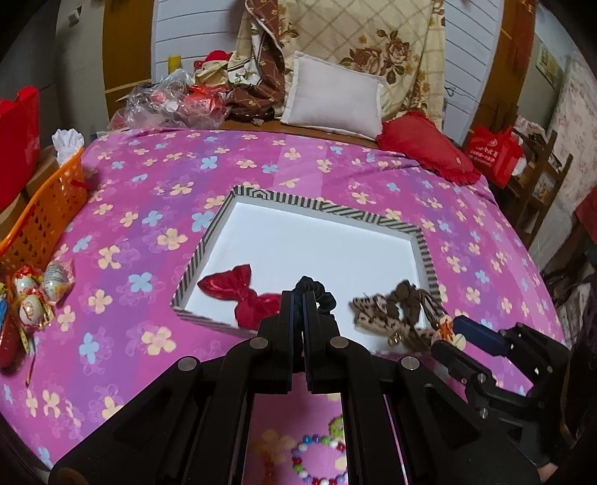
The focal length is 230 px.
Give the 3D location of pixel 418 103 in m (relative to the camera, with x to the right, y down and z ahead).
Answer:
(0.558, -0.639, 0.788)

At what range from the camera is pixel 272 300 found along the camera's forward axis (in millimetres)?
254

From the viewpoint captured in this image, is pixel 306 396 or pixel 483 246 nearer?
pixel 306 396

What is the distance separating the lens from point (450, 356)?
121 millimetres

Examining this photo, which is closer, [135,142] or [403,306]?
[403,306]

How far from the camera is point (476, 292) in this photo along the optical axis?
1.064 ft

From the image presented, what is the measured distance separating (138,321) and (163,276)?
73 millimetres

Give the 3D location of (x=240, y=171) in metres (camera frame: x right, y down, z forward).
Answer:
(-0.115, -0.154, 0.458)

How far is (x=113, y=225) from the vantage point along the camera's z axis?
0.314m

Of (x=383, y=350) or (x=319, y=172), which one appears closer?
(x=383, y=350)

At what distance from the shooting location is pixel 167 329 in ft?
0.744

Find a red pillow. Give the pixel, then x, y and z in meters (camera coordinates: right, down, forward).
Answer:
(425, 146), at (0.458, -0.346, 0.665)

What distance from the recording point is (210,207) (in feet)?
1.215

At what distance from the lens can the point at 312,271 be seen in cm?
31.1

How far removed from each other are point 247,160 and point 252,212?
19.0cm

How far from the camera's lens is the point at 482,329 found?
12.8 centimetres

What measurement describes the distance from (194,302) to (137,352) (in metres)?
0.099

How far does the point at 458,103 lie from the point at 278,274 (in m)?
1.354

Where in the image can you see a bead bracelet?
[316, 461]

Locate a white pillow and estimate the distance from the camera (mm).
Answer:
(336,102), 754 mm
